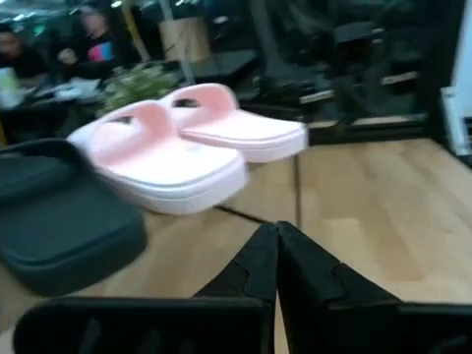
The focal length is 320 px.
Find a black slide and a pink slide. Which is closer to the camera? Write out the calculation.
Black slide: pixel (61, 231), depth ≈ 19.2 cm
Pink slide: pixel (214, 124), depth ≈ 37.6 cm
Depths: 19.2 < 37.6
Closer to the camera: black slide
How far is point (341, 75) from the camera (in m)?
0.49
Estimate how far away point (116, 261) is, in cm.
18.8
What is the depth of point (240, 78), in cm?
123.3
